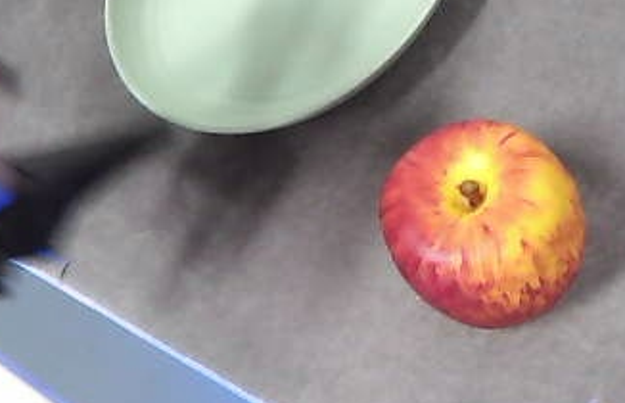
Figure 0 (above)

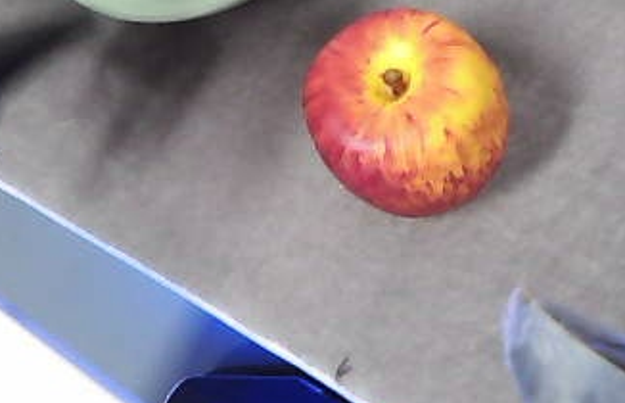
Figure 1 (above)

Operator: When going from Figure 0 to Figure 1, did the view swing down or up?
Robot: down
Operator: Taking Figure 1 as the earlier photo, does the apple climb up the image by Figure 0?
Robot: no
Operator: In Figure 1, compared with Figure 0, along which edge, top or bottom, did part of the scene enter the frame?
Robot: bottom
